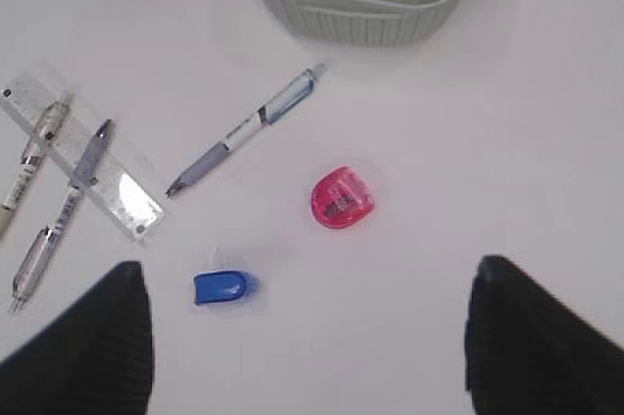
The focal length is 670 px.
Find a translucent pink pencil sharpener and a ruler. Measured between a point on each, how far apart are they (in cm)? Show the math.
Translucent pink pencil sharpener: pixel (343, 200), depth ≈ 46.2 cm
Ruler: pixel (114, 191), depth ≈ 49.1 cm
Gap across the image ≈ 16.5 cm
Depth gap = 49.1 − 46.2 = 2.9 cm
Straight-line distance = √(gap across the image² + depth gap²) = √(16.5² + 2.9²) = 16.8 cm
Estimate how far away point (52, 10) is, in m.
0.538
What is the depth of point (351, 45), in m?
0.509
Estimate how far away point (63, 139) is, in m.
0.503
